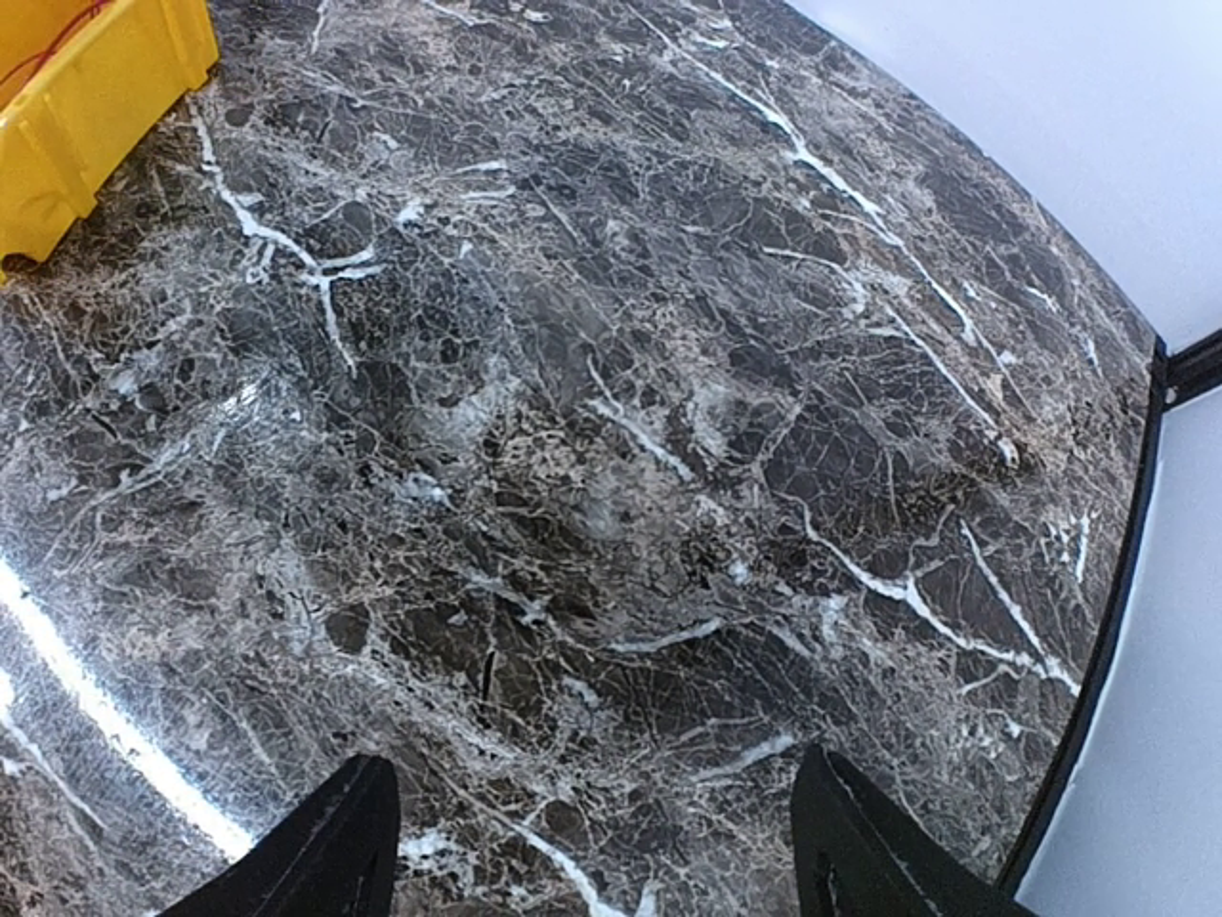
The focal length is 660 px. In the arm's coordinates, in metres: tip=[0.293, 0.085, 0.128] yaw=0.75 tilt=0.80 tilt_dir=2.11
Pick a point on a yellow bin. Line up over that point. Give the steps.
Yellow bin: pixel (96, 67)
Going straight down, the gripper lands at: (519, 731)
Offset right in the picture ≈ -0.200 m
Offset up in the picture ≈ 0.234 m
Picture right, in the arm's axes = (cos(yaw), sin(yaw)) = (cos(0.75), sin(0.75)) = (0.732, 0.682)
Picture up, in the arm's axes = (-sin(yaw), cos(yaw)) = (-0.682, 0.732)
Move = offset right × picture right + offset up × picture up = -0.200 × (0.732, 0.682) + 0.234 × (-0.682, 0.732) = (-0.306, 0.035) m
Target = tip + move = (0.293, 0.085) + (-0.306, 0.035) = (-0.013, 0.120) m
Length of the move = √((-0.306)² + 0.035²) = 0.308 m
Already lined up (within 0.02 m)? 0.308 ≥ 0.02, so no
